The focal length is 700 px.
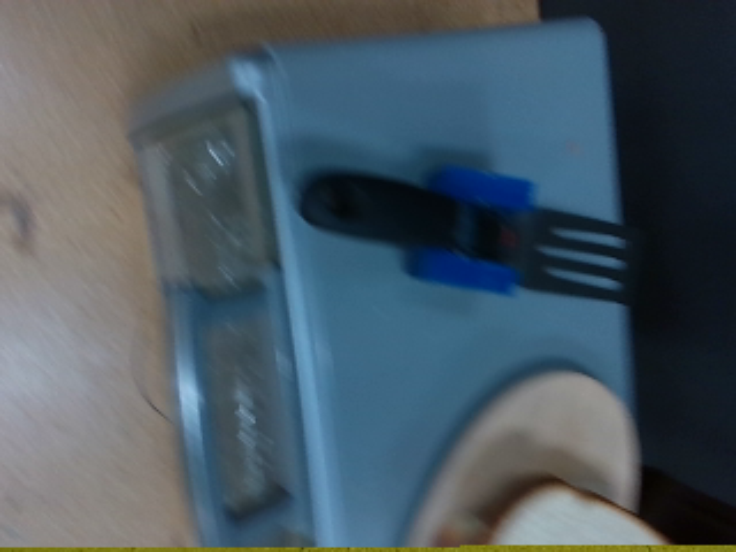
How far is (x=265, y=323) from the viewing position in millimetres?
312

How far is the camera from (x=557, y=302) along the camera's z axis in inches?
14.40

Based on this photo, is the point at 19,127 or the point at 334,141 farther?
the point at 19,127

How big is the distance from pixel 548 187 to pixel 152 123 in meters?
0.211

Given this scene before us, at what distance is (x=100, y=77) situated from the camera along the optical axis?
49.2 centimetres

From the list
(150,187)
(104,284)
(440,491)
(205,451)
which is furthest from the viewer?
(104,284)

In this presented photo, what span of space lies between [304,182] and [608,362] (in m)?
0.220

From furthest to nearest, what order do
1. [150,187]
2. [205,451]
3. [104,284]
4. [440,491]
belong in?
[104,284], [150,187], [440,491], [205,451]

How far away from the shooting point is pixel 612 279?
37.9 cm

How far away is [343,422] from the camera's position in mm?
321

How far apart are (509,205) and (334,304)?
0.088 meters

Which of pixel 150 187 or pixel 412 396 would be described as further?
pixel 150 187

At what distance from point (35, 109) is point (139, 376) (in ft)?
0.652

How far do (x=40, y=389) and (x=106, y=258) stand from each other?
0.333 ft

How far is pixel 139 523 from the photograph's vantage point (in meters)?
0.532

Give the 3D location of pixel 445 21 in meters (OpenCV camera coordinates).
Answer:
(0.056, -0.212, 0.596)

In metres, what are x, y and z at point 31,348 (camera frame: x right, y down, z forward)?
(-0.240, 0.052, 0.489)

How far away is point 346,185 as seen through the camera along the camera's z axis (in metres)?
0.247

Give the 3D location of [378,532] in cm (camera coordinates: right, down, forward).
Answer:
(0.0, 12.2, 33.4)

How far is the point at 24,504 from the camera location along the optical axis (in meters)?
0.498

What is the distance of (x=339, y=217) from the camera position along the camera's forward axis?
0.810 feet

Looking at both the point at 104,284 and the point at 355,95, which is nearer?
the point at 355,95

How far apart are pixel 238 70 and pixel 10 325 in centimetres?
29.4
